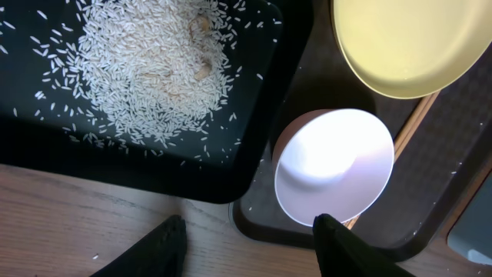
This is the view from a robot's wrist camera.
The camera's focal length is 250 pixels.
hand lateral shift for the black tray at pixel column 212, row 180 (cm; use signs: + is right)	-3.5
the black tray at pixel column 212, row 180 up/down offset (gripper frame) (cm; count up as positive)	-7.4
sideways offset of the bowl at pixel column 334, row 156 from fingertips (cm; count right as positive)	9.4
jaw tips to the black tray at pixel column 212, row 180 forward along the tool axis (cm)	13.4
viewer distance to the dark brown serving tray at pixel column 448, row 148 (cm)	31.2
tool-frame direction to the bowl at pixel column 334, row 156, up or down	down
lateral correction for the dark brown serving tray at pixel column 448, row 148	right
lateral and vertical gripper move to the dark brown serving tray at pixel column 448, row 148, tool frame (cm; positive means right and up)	[25.3, -7.6]
